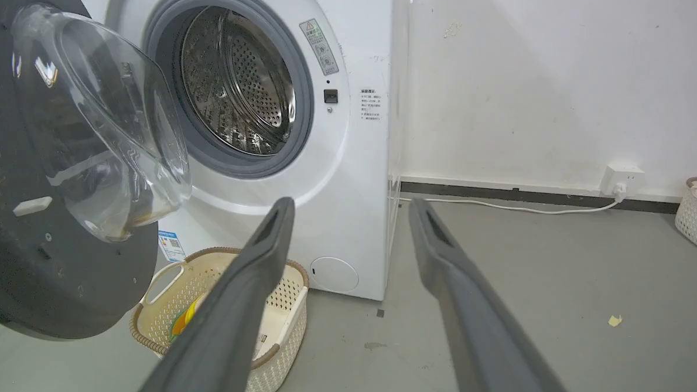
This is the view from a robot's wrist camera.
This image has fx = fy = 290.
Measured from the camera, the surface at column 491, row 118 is 898 mm away.
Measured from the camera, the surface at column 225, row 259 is 649 mm away.
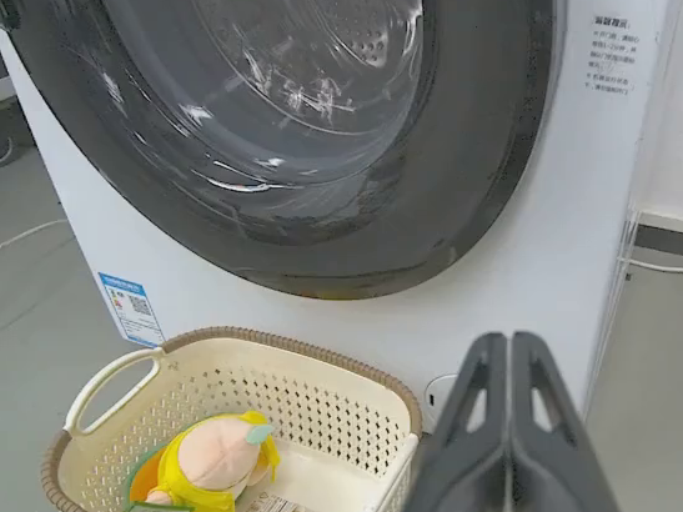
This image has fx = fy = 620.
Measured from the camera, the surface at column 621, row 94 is 384 mm away.
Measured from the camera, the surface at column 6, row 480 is 761 mm away.
